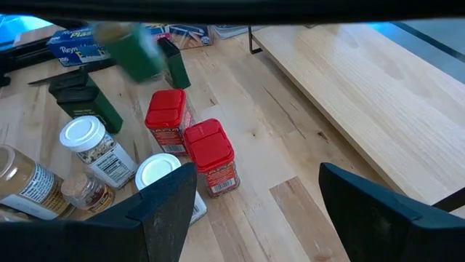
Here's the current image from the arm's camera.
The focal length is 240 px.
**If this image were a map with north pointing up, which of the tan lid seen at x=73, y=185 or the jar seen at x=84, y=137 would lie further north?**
The jar.

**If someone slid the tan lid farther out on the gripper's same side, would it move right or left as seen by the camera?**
Left.

